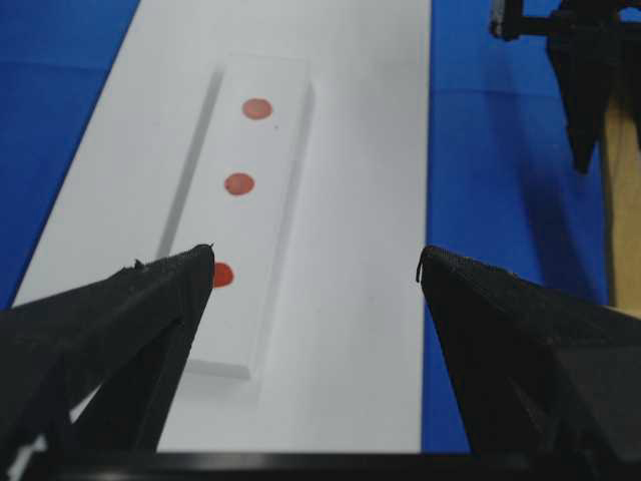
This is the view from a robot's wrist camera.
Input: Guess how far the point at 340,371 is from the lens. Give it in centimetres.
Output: 32.3 centimetres.
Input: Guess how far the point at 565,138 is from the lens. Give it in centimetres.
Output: 41.7 centimetres.
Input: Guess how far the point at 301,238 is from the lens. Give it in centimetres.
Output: 36.9 centimetres.
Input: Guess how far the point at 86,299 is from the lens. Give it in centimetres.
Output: 11.6 centimetres.
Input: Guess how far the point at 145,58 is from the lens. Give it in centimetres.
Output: 45.5 centimetres.
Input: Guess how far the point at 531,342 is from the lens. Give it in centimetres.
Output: 9.7 centimetres.
